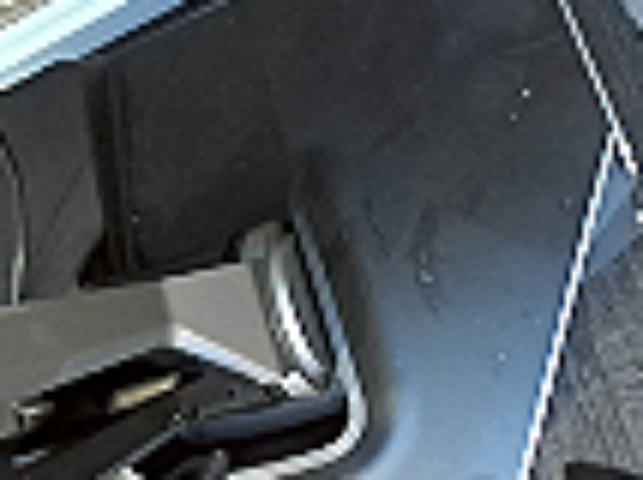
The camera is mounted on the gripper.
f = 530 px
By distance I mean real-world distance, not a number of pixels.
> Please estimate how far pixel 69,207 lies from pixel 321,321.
Roughly 29.0 centimetres
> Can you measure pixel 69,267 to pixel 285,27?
Roughly 30.3 centimetres
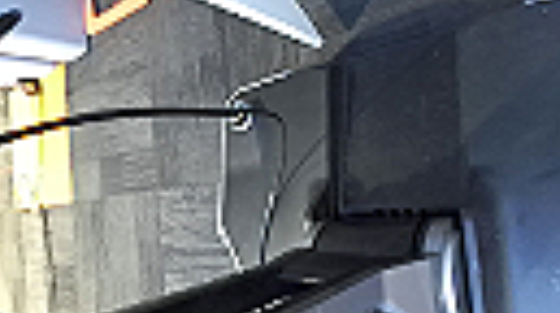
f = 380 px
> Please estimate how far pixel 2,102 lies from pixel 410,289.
Roughly 246.1 centimetres
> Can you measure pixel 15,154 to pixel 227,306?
Roughly 213.8 centimetres
